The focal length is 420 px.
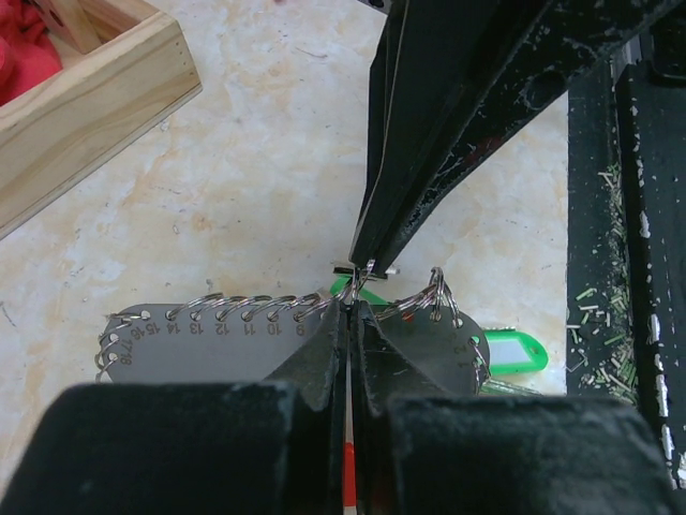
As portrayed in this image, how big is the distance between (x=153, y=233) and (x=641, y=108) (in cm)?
32.5

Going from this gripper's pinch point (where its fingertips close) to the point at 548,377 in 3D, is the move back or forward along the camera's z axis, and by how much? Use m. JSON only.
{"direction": "forward", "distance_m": 0.050}

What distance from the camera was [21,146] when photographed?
0.726 ft

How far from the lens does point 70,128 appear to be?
9.29 inches

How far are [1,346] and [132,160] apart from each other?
0.13m

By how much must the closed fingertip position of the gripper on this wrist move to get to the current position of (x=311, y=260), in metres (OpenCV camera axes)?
(-0.021, -0.018, 0.082)

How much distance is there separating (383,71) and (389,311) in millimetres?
86

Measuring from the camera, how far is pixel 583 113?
0.30m

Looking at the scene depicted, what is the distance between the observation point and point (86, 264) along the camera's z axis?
0.759ft

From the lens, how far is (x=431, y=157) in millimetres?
115

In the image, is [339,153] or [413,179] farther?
[339,153]

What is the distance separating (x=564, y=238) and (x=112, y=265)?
0.835ft

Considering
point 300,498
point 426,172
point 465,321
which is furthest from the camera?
point 465,321

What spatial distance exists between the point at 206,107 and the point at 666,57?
33.0 centimetres

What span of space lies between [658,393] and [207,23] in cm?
39.0

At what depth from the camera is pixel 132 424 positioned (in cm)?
3.3

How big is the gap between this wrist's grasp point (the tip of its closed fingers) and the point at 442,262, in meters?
0.10

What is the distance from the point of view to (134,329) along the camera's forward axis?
5.99 inches

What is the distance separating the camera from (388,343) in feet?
0.34

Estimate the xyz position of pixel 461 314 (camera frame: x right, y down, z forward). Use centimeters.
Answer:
(4.0, 2.0, 14.7)

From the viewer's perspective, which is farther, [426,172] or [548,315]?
[548,315]

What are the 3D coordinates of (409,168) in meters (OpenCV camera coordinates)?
(0.017, -0.025, 0.118)

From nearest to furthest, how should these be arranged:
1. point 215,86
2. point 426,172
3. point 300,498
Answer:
point 300,498 < point 426,172 < point 215,86

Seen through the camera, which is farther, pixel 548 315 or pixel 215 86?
pixel 215 86

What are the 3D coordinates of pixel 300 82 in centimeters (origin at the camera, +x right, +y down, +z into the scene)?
(-3.4, -12.7, 30.0)

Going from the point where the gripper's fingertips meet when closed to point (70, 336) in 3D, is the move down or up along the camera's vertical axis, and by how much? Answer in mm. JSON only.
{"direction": "down", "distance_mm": 21}

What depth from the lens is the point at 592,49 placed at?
8.7 centimetres
